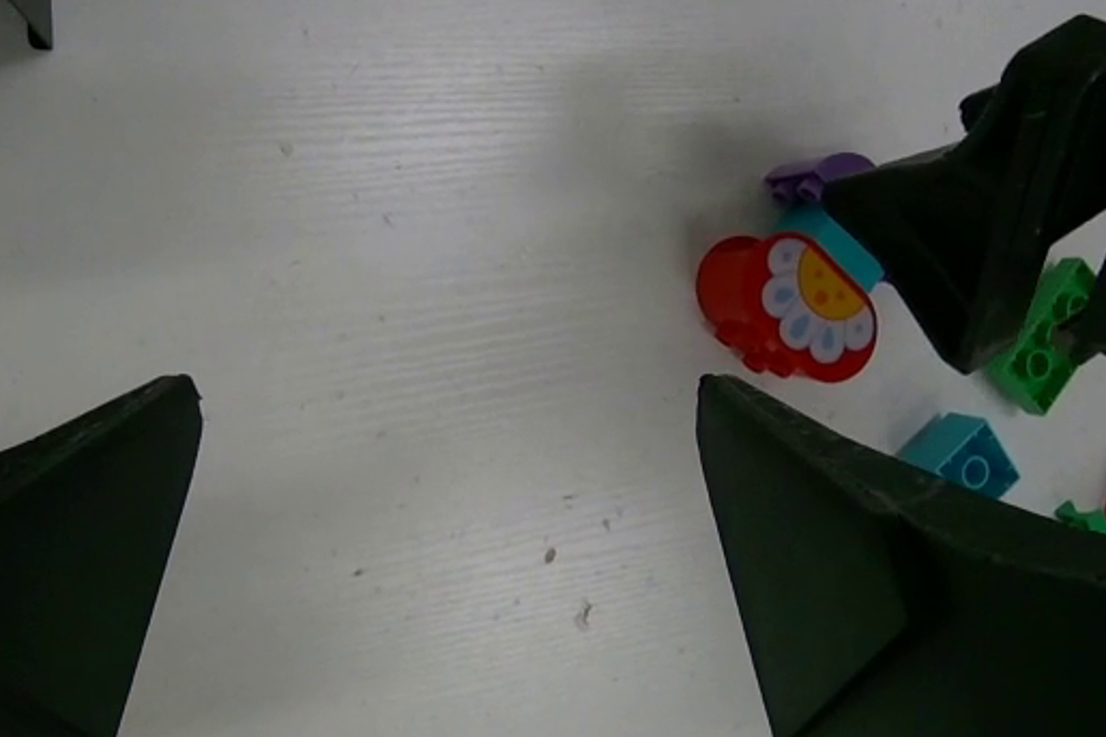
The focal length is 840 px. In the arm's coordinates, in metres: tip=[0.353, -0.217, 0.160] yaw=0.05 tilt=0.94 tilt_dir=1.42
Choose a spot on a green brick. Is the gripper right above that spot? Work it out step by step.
Green brick: at (1034, 370)
Spot straight below the gripper: (347, 360)
Offset right in the image ≈ 0.293 m
Offset up in the image ≈ -0.012 m
Image right, in the arm's axes = (cos(yaw), sin(yaw)) = (cos(0.05), sin(0.05)) = (0.999, 0.050)
Image up, in the arm's axes = (-sin(yaw), cos(yaw)) = (-0.050, 0.999)
Move = offset right · image right + offset up · image up = 0.293 · (0.999, 0.050) + (-0.012) · (-0.050, 0.999) = (0.293, 0.003) m
New position = tip + move = (0.353, -0.217) + (0.293, 0.003) = (0.646, -0.214) m
Distance to move = √(0.293² + 0.003²) = 0.293 m
Lined up (within 0.02 m)? 0.293 ≥ 0.02, so no
